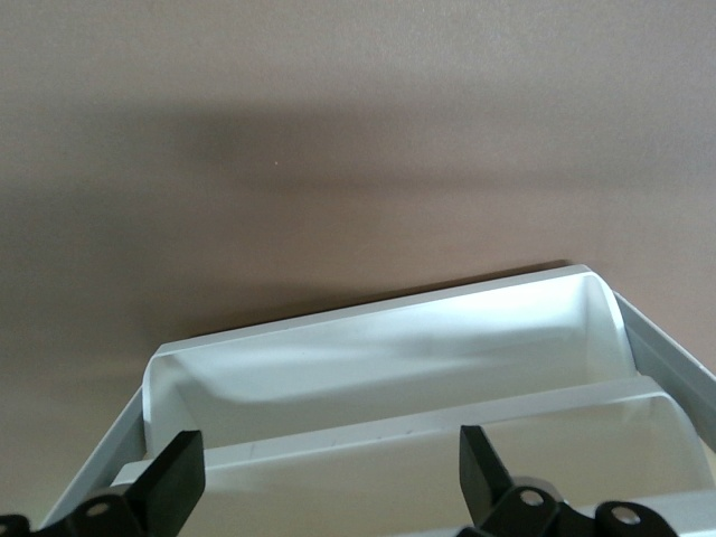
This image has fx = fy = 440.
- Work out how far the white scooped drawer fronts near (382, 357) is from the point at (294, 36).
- 173 millimeters or so.
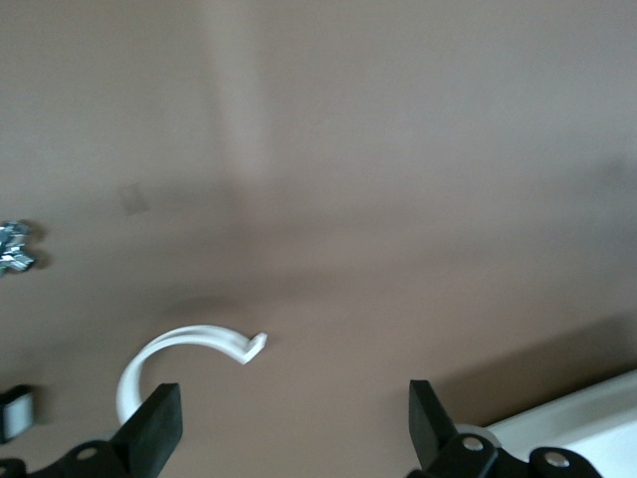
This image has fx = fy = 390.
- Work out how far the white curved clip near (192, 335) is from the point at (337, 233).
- 188 millimeters or so.
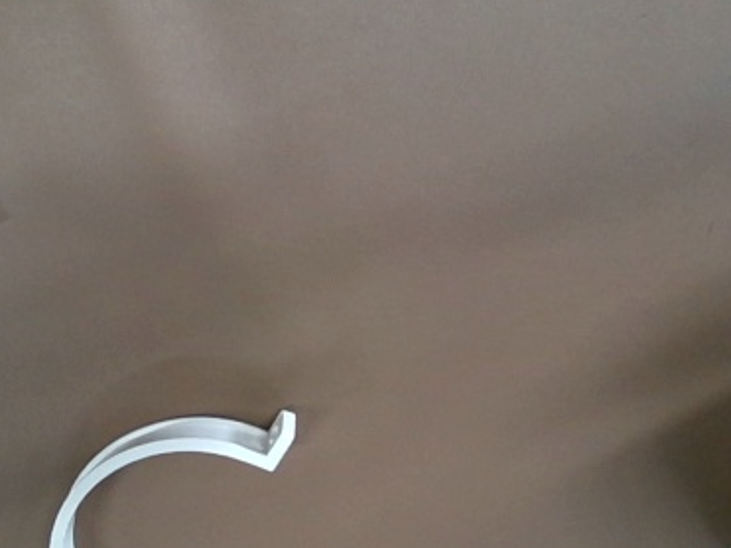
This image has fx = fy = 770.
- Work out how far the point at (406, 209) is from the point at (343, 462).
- 145 millimeters or so.
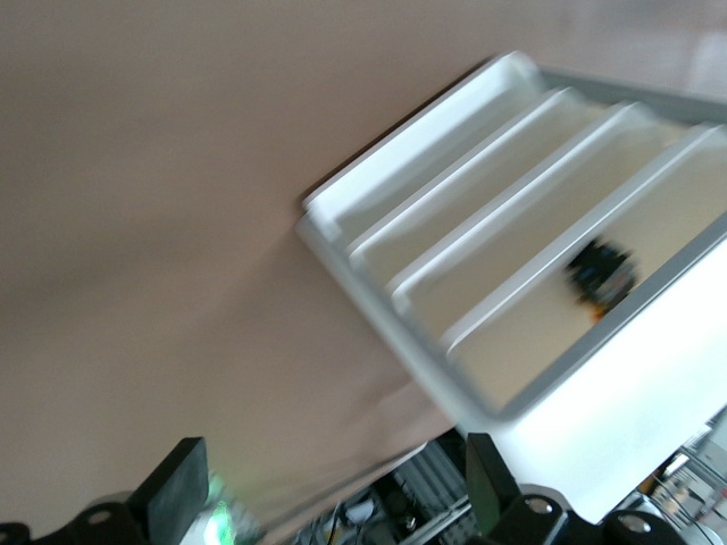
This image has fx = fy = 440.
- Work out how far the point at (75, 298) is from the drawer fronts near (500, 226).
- 357 millimeters or so.
